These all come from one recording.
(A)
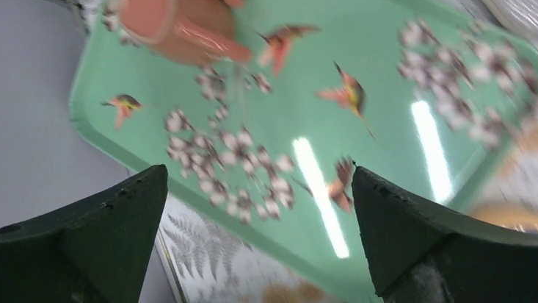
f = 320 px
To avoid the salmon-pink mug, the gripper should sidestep right.
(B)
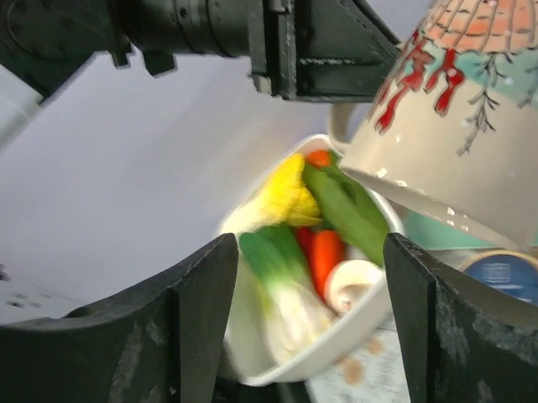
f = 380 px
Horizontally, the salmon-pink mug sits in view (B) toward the right.
